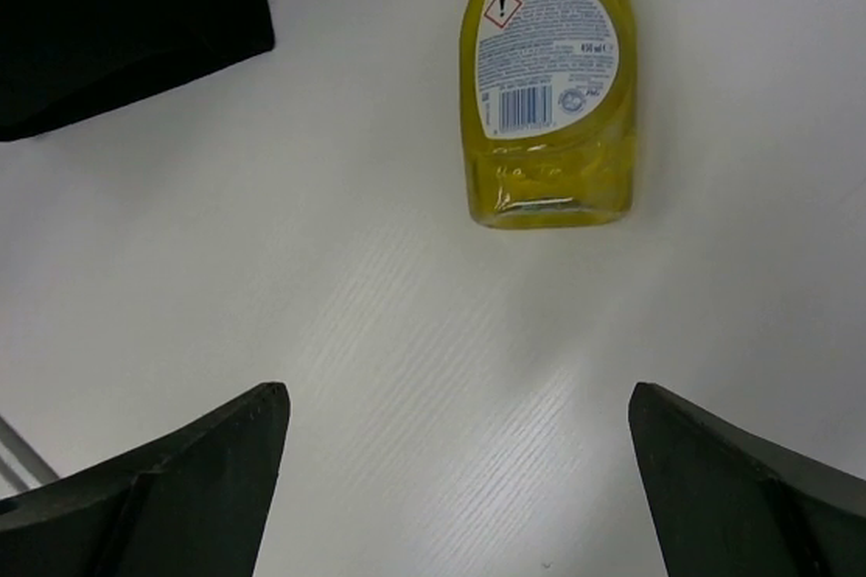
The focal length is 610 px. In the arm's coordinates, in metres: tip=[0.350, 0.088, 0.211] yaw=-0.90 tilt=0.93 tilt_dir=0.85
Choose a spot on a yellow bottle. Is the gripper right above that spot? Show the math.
Yellow bottle: pixel (548, 31)
Spot straight below the gripper: (545, 365)
Error right in the picture: about 0.011 m
Error up in the picture: about 0.168 m
Picture right, in the arm's axes = (cos(yaw), sin(yaw)) = (cos(-0.90), sin(-0.90)) = (0.622, -0.783)
Picture up, in the arm's axes = (-sin(yaw), cos(yaw)) = (0.783, 0.622)
Move = error right * picture right + error up * picture up = 0.011 * (0.622, -0.783) + 0.168 * (0.783, 0.622) = (0.138, 0.096) m
Target = tip + move = (0.350, 0.088) + (0.138, 0.096) = (0.488, 0.184) m
Distance to move = sqrt(0.138^2 + 0.096^2) = 0.168 m
Lined up (within 0.02 m)? 0.168 >= 0.02, so no
